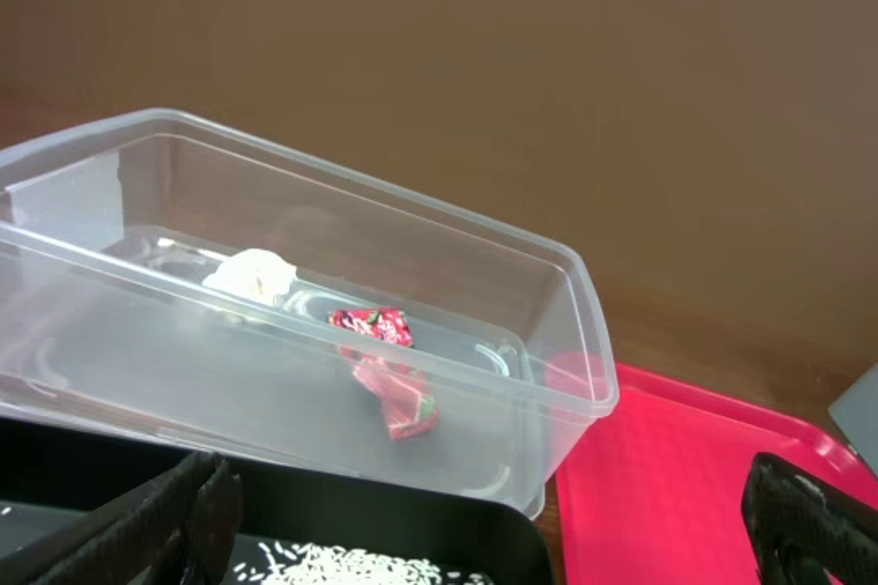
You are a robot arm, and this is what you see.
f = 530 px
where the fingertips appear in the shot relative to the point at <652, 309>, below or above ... below
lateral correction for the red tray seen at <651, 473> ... right
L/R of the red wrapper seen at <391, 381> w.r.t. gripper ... left
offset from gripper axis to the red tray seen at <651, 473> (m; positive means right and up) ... (0.113, -0.207)
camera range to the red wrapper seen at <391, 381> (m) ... 0.239
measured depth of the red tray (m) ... 0.373
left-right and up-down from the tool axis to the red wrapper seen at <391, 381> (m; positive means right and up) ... (-0.045, -0.068)
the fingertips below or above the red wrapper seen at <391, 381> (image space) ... below
